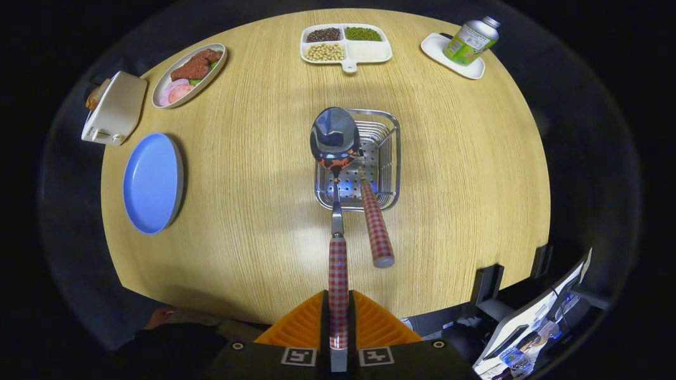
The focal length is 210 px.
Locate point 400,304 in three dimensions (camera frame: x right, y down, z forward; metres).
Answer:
(0.098, 0.201, 0.264)

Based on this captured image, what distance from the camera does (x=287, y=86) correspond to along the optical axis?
0.285m

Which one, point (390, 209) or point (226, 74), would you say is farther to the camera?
point (226, 74)

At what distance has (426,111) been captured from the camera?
274mm

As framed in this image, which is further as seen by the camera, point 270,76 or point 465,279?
point 270,76

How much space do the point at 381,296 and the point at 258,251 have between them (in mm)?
199

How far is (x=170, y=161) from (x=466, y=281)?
556 mm

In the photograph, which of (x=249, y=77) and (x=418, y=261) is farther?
(x=249, y=77)

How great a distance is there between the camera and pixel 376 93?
0.278 meters

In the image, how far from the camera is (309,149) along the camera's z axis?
0.277 metres

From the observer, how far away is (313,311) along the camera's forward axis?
98 mm

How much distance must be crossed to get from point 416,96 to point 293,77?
0.643ft

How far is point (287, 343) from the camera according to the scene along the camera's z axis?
0.065 m

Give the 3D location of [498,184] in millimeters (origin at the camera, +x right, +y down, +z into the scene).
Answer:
(263, -19, 266)

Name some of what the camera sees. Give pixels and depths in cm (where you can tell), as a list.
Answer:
- spoon (335,164)
- wire cutlery holder (388,164)
- fork (375,221)
- small white dish (435,47)
- round wooden bench (246,183): 27.9 cm

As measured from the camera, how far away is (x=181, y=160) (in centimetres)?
26.6

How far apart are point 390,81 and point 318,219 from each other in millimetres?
267

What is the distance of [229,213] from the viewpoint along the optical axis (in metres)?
0.278
